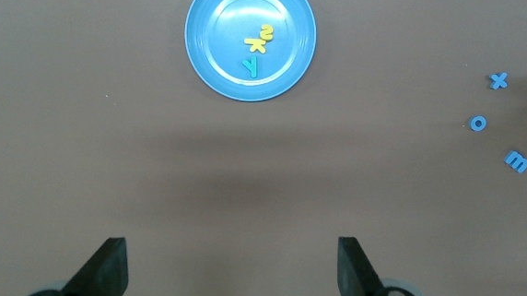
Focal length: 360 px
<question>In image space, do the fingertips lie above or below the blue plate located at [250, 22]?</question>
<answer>Below.</answer>
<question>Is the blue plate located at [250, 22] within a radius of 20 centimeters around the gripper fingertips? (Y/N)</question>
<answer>N.</answer>
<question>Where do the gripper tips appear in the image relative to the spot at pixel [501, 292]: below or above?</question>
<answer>Above.</answer>
